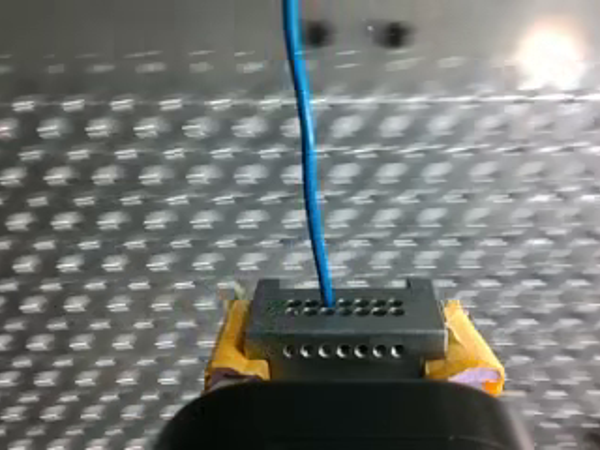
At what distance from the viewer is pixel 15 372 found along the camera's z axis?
0.28 m

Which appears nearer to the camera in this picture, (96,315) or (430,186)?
(430,186)

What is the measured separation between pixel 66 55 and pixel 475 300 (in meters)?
0.20

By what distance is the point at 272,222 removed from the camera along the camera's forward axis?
0.25 m

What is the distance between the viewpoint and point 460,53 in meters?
0.22

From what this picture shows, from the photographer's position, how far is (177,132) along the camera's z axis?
24.0 cm

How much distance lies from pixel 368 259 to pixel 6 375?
18.5 centimetres

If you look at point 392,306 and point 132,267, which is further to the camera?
point 132,267

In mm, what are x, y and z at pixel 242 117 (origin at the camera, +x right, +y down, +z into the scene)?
(-24, -45, 237)

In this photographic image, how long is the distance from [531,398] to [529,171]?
11.7 cm

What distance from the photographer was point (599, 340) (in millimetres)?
262

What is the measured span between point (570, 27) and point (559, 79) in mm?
20

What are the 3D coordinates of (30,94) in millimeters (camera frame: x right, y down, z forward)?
(-109, -53, 238)

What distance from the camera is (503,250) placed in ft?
0.82

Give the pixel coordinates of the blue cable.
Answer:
(304, 141)

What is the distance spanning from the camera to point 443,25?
0.722 ft

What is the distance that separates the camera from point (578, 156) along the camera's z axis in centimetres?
23.4

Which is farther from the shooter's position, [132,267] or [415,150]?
[132,267]
